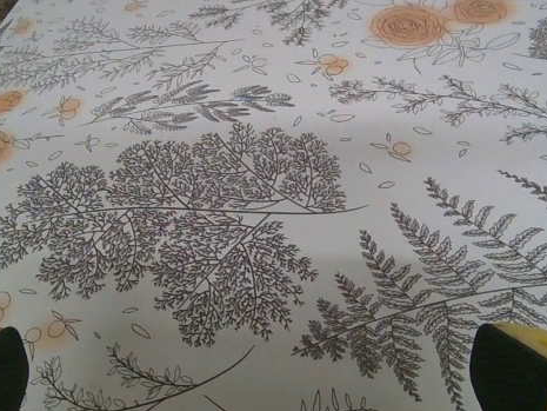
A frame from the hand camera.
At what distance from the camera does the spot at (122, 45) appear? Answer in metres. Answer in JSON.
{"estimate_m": 0.274}
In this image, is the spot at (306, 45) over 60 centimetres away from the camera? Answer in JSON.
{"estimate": false}
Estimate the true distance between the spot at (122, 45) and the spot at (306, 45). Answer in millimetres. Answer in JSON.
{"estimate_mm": 115}
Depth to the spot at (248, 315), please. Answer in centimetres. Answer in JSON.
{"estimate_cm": 16.6}
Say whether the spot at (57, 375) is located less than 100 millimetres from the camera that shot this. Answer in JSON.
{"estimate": false}
